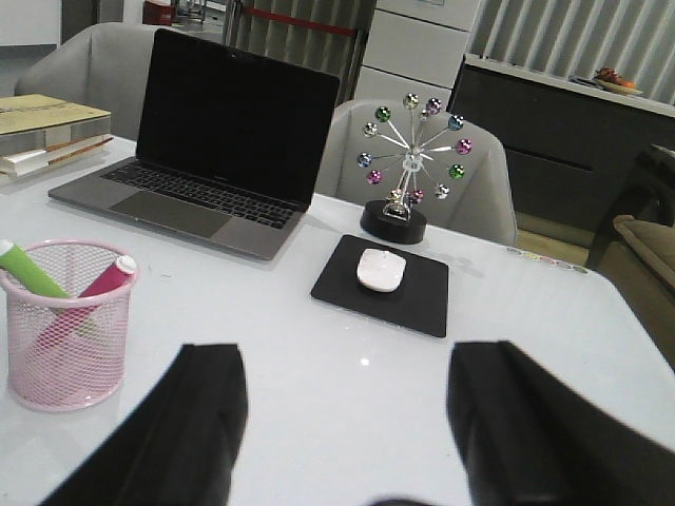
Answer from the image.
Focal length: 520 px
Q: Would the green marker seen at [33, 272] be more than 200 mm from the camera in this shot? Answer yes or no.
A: Yes
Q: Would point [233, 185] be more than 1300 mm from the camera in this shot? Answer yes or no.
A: No
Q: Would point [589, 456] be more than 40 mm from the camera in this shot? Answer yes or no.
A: Yes
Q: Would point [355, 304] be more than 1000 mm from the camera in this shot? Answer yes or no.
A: No
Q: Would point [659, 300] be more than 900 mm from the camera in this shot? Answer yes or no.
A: Yes
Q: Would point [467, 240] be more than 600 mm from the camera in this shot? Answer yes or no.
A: Yes
